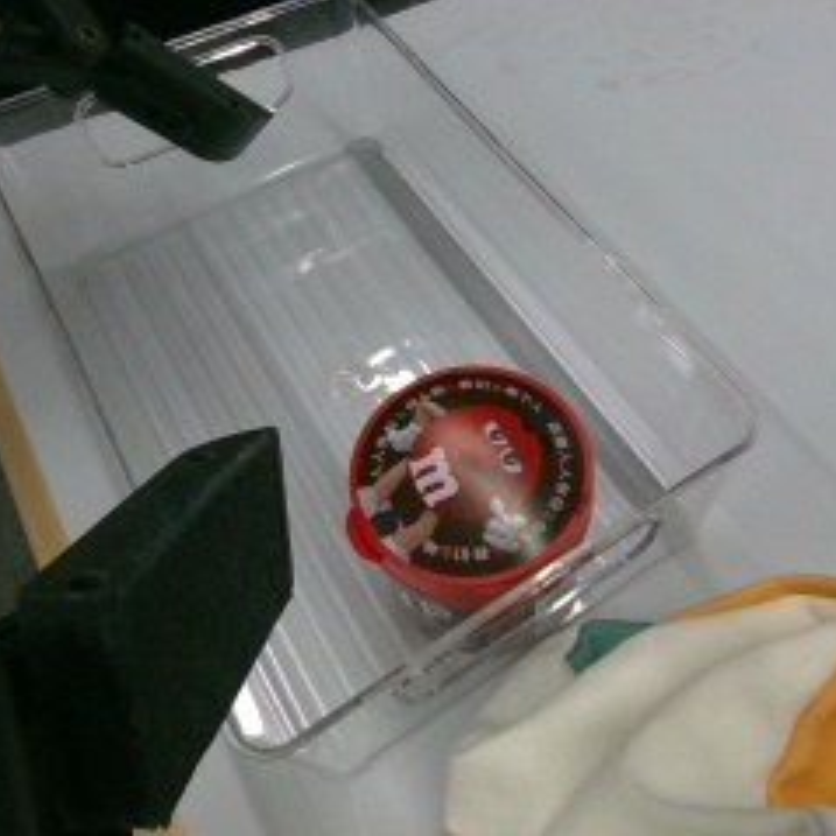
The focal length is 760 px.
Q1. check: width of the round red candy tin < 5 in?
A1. yes

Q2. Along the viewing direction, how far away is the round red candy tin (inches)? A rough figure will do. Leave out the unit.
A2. 8

